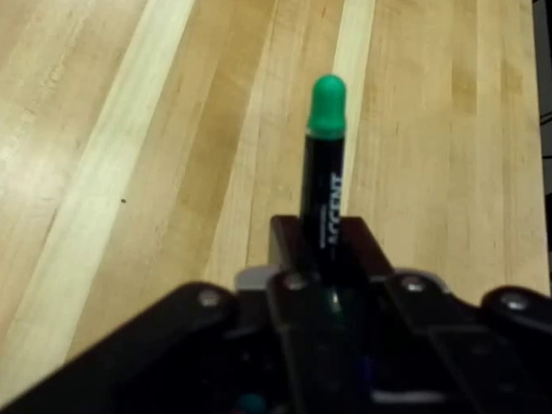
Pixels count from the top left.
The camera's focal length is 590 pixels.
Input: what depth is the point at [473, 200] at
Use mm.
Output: Around 436 mm
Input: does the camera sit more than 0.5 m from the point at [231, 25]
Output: No
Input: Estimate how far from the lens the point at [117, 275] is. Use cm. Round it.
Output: Around 28 cm
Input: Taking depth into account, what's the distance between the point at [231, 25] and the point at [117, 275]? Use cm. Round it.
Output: Around 19 cm
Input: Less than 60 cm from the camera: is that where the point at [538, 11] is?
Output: No
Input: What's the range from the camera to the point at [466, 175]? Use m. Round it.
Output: Around 0.44 m
